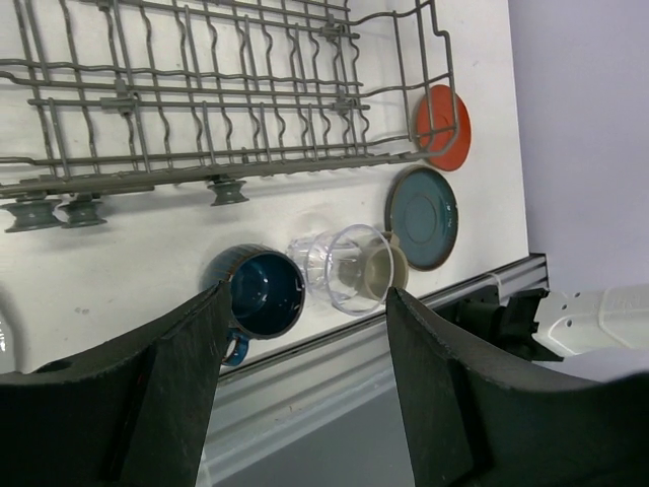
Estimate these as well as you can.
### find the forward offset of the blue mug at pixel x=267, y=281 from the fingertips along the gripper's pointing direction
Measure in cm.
14.0 cm

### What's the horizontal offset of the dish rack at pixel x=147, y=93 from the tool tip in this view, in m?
left by 0.145 m

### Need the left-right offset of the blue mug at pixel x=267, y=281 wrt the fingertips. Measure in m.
left by 0.051 m

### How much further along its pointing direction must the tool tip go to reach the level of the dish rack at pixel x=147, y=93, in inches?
8.9 in

